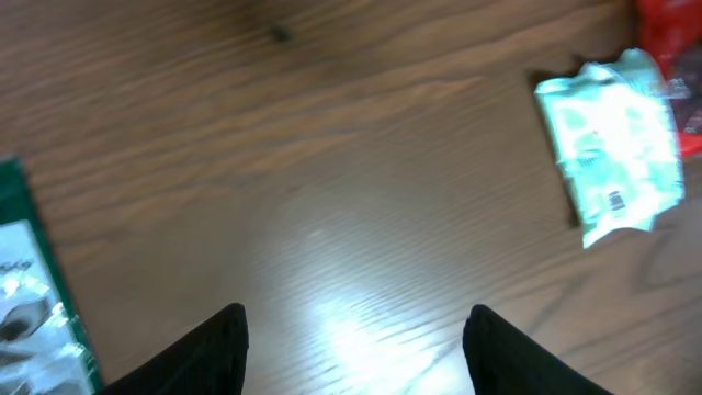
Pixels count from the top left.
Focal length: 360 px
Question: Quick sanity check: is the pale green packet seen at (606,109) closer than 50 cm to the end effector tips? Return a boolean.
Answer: true

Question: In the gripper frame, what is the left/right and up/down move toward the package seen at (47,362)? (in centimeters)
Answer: Go 19.9 cm to the left and 12.5 cm down.

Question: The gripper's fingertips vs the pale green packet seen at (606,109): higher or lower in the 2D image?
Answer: In the 2D image, the gripper's fingertips appear lower than the pale green packet seen at (606,109).

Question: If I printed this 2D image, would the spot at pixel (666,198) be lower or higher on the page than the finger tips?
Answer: The spot at pixel (666,198) is higher in the 2D image.

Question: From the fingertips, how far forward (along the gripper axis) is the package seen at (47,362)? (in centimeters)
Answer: Close to 8.8 cm.

